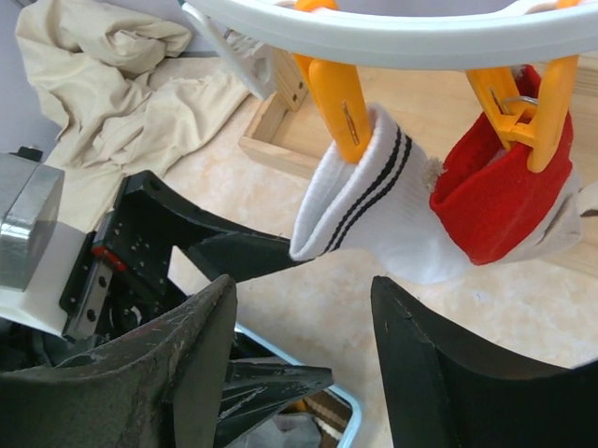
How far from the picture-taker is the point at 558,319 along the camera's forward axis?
422mm

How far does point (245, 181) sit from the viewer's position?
62.6 centimetres

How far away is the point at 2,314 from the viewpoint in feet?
0.57

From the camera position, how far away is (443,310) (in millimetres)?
465

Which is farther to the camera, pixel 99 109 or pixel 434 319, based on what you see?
pixel 99 109

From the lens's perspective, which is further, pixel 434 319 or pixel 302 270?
pixel 302 270

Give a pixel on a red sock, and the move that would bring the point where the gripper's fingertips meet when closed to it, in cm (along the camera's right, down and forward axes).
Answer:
(499, 196), offset (7.7, -3.2, 0.7)

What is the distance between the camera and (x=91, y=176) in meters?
0.73

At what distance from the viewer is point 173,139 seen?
0.68m

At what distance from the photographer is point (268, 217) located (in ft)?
1.94

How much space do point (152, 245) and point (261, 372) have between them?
10.2cm

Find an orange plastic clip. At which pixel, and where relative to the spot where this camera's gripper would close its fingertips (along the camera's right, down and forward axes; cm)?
(339, 104), offset (1.2, -6.3, -1.0)

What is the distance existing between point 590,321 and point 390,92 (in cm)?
38.5

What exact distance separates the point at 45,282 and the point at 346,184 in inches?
5.50

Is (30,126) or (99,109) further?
(30,126)

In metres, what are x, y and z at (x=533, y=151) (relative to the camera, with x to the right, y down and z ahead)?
(0.083, -0.026, 0.139)

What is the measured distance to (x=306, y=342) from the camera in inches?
20.05

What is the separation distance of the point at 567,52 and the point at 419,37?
0.04m

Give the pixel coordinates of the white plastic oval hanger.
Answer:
(443, 33)

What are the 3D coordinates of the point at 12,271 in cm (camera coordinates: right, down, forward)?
(-11.5, 1.9, 16.5)
